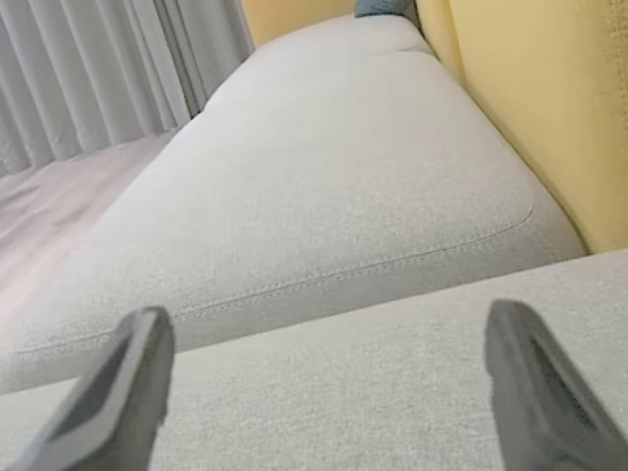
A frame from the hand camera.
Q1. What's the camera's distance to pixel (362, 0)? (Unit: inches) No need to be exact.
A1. Roughly 98 inches.

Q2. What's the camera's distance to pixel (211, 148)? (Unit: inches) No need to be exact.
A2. Roughly 45 inches.

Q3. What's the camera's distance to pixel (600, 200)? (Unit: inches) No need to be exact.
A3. Roughly 25 inches.

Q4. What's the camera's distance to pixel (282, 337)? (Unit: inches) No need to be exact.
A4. Roughly 19 inches.

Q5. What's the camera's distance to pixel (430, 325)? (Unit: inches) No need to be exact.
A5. Roughly 17 inches.

